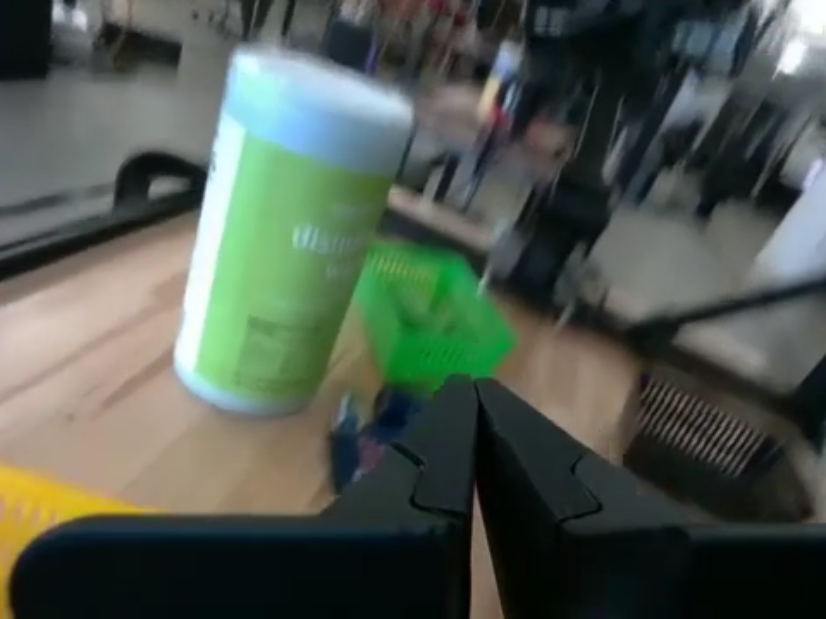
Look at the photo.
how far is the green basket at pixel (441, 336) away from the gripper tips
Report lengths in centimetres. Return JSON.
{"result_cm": 34.9}
